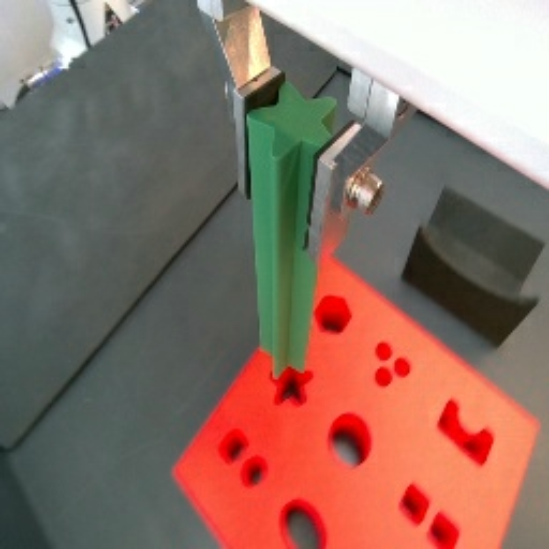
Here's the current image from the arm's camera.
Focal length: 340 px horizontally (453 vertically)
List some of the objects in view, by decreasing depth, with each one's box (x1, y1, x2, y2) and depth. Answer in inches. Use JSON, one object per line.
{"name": "black curved block", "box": [403, 189, 543, 343], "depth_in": 16.4}
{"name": "red board with holes", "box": [174, 259, 538, 549], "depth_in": 11.6}

